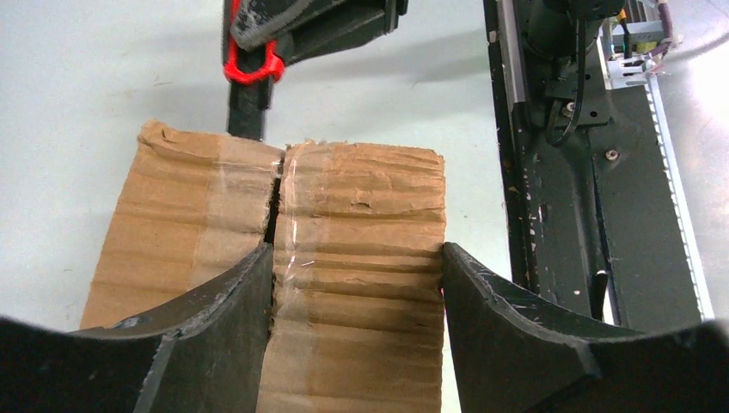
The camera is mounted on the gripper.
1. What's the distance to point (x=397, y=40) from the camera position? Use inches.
16 inches
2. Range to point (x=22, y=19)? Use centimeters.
54 centimeters
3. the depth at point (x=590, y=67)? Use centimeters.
36 centimeters
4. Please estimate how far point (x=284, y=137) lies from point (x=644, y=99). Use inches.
14 inches
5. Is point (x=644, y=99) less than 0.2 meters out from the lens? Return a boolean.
false
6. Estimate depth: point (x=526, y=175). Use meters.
0.35 meters
